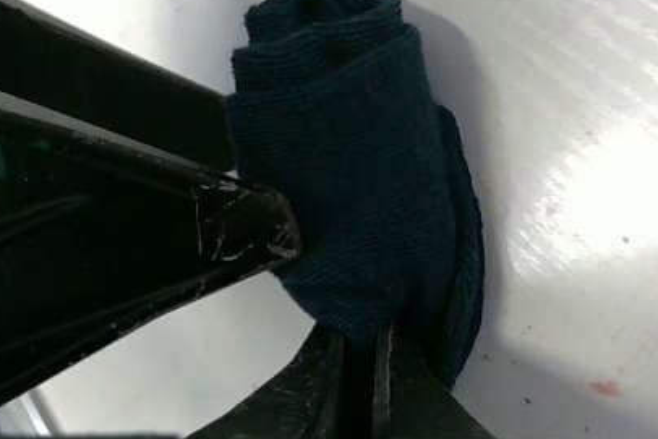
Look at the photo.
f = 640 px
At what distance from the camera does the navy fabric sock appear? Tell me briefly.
About 117 millimeters from the camera.
